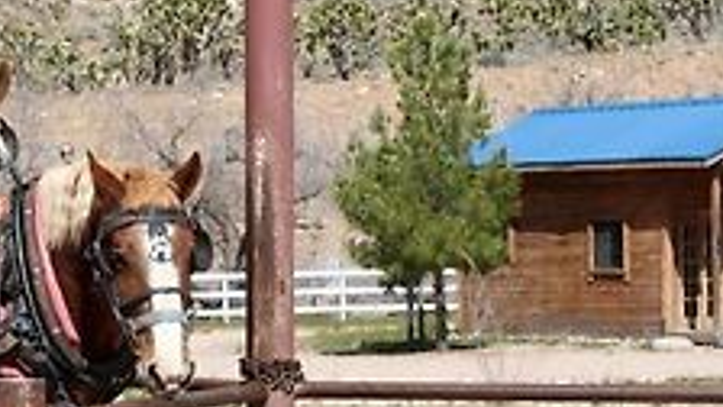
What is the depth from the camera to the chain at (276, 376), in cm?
978.1
